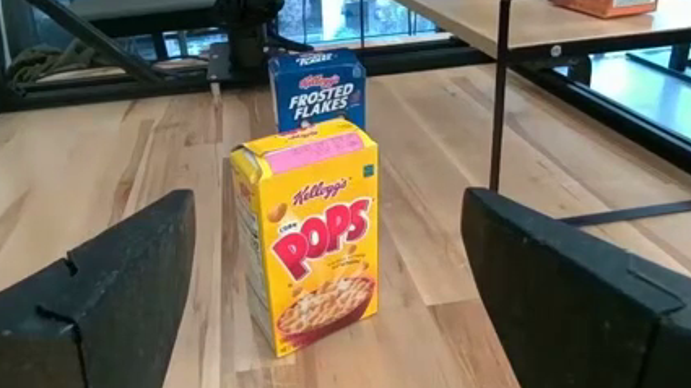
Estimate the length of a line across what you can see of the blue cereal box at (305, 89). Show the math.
Real size ≈ 7.5 cm
Edges: (271, 91), (362, 88)
Size in pixels = √((362 − 271)² + (91 − 88)²) = 91 px
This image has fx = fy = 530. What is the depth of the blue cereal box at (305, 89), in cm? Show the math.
Distance from the camera = focal length × real size ÷ size in pixels = 530 × 7.5 ÷ 91 = 43.7 cm
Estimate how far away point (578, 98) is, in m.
0.607
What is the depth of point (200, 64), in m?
0.821
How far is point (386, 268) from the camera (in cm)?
37.5
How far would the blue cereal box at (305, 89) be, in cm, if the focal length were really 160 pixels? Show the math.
Distance from the camera = focal length × real size ÷ size in pixels = 160 × 7.5 ÷ 91 = 13.2 cm
